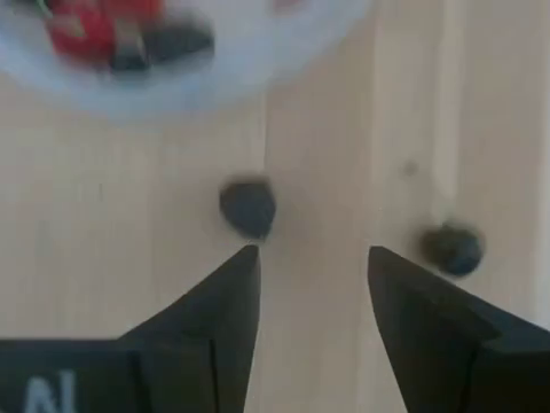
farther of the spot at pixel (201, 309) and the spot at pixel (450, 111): spot at pixel (450, 111)
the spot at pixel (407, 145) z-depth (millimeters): 179
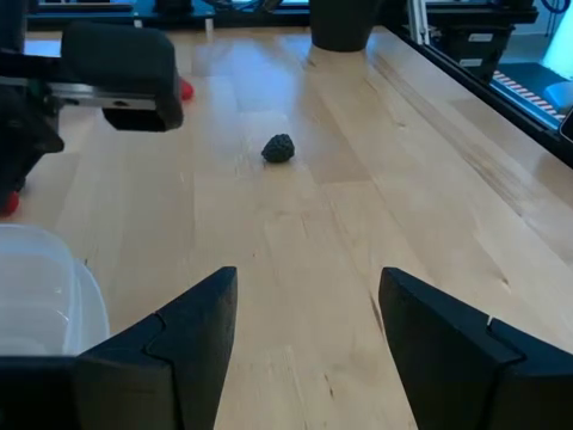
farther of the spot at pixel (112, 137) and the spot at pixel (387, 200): spot at pixel (112, 137)
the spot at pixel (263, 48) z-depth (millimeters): 563
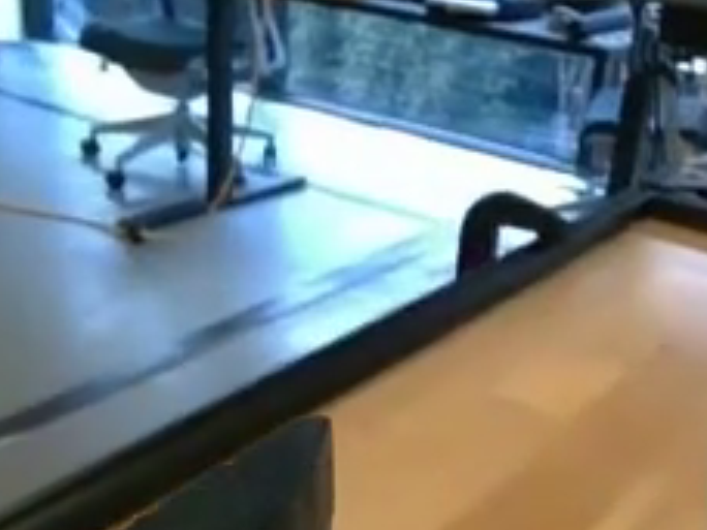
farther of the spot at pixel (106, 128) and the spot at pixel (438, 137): spot at pixel (438, 137)
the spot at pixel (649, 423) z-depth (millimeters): 495
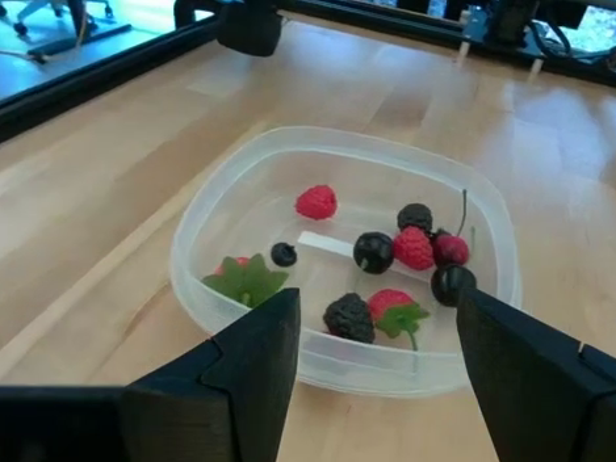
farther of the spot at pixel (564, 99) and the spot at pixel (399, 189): spot at pixel (564, 99)
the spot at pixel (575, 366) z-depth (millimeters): 63
